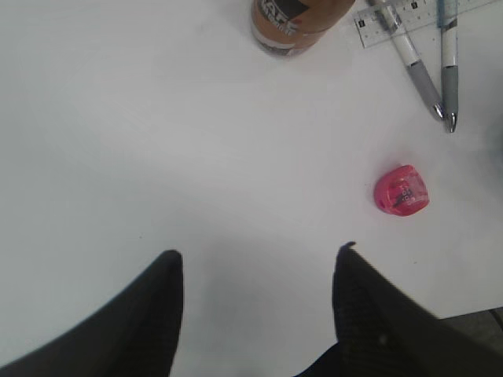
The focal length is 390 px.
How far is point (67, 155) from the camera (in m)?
0.285
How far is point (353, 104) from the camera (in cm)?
32.5
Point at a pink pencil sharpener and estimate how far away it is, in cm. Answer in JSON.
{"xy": [401, 192], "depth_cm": 31.8}
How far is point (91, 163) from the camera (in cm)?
28.9
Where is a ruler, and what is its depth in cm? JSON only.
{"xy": [418, 13], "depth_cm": 32.6}
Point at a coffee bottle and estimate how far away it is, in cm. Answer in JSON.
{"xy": [287, 27], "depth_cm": 25.3}
